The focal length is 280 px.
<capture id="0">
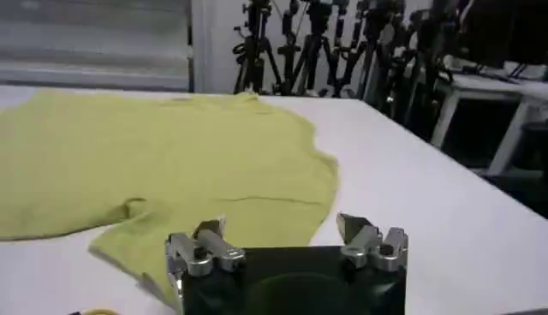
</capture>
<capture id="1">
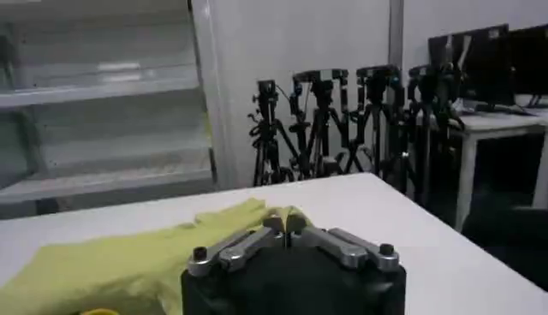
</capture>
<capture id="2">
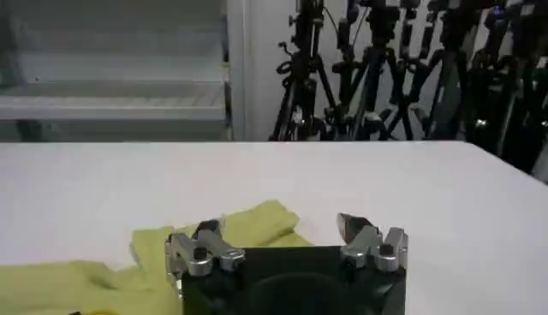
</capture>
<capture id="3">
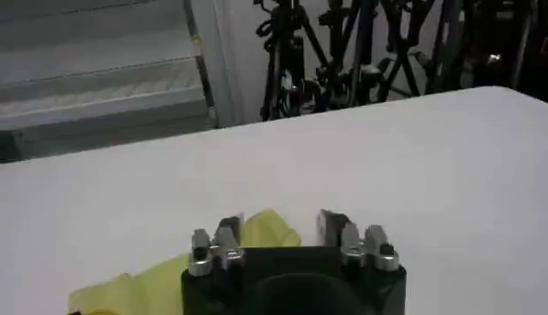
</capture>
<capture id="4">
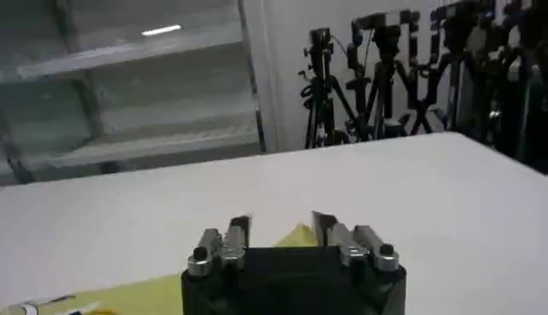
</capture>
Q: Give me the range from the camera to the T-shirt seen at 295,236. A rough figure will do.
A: The T-shirt seen at 295,236 appears at a camera distance of 35 cm.
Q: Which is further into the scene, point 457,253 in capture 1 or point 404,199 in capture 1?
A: Given point 457,253 in capture 1 and point 404,199 in capture 1, the farther one from the lens is point 404,199 in capture 1.
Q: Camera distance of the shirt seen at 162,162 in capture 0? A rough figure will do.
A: The picture puts the shirt seen at 162,162 in capture 0 at a depth of 37 cm.
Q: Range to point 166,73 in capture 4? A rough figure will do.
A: The estimated depth of point 166,73 in capture 4 from the camera is 139 cm.
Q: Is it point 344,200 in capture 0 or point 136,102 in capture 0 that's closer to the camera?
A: Checking point 344,200 in capture 0 against point 136,102 in capture 0, the one with less depth is point 344,200 in capture 0.
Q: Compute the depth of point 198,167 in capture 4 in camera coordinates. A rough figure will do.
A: Point 198,167 in capture 4 appears at a camera distance of 64 cm.
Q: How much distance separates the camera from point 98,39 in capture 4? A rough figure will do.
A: The distance between the lens and point 98,39 in capture 4 is 138 cm.
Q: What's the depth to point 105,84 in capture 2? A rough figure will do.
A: The z-distance from the camera to point 105,84 in capture 2 is 116 cm.
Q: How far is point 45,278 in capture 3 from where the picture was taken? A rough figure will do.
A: Measured from the camera, point 45,278 in capture 3 is 18 cm away.
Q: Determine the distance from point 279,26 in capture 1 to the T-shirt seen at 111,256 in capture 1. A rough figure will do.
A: The estimated distance from the T-shirt seen at 111,256 in capture 1 to point 279,26 in capture 1 is 151 cm.
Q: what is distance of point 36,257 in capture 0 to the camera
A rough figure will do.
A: The depth of point 36,257 in capture 0 is 22 cm.
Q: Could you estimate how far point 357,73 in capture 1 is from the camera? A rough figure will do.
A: The range from the camera to point 357,73 in capture 1 is 146 cm.
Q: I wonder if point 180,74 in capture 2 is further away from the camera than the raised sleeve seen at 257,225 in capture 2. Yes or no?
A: Yes
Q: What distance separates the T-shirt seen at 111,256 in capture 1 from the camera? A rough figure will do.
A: The distance between the lens and the T-shirt seen at 111,256 in capture 1 is 46 cm.
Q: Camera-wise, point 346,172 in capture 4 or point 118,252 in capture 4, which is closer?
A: Depth-wise, of point 346,172 in capture 4 and point 118,252 in capture 4, the nearer is point 118,252 in capture 4.
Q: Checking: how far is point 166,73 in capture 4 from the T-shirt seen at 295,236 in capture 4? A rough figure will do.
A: The distance separating point 166,73 in capture 4 and the T-shirt seen at 295,236 in capture 4 is roughly 130 cm.
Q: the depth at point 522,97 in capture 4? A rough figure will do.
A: The distance between the lens and point 522,97 in capture 4 is 105 cm.
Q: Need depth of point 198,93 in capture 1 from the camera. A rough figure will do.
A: The distance between the lens and point 198,93 in capture 1 is 145 cm.
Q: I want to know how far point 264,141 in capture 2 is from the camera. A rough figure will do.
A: The range from the camera to point 264,141 in capture 2 is 145 cm.
